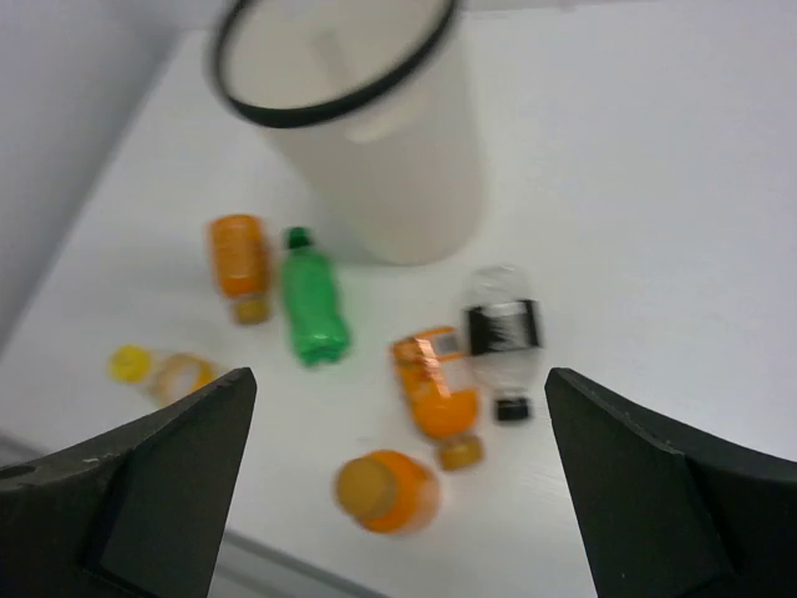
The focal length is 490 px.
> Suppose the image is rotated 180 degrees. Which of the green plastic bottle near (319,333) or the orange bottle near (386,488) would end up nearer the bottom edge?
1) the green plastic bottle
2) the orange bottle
1
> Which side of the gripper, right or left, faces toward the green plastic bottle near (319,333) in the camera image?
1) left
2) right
1
